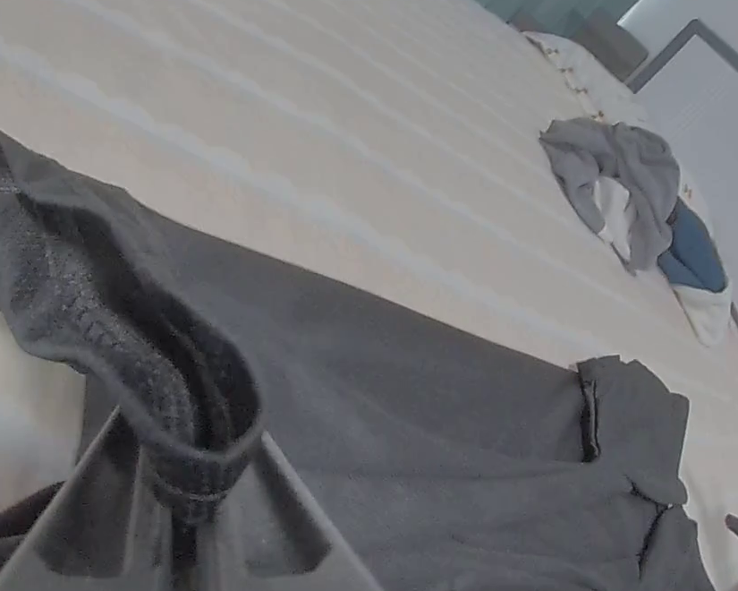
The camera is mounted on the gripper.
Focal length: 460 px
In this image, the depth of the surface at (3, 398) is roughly 11.1 cm.
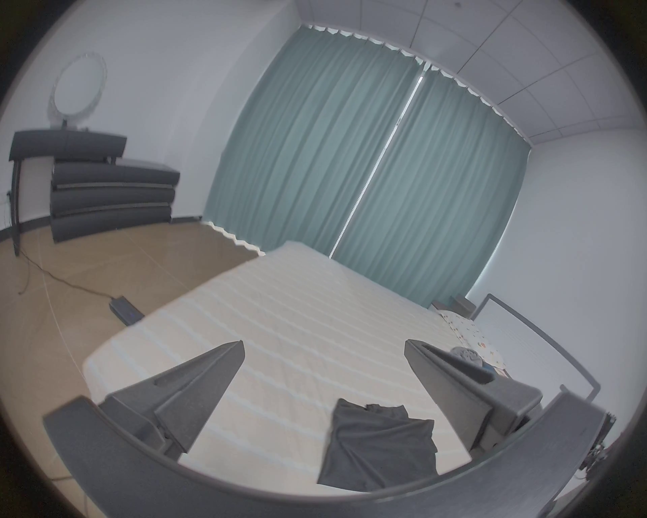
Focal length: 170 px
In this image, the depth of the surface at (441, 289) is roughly 179.0 cm.
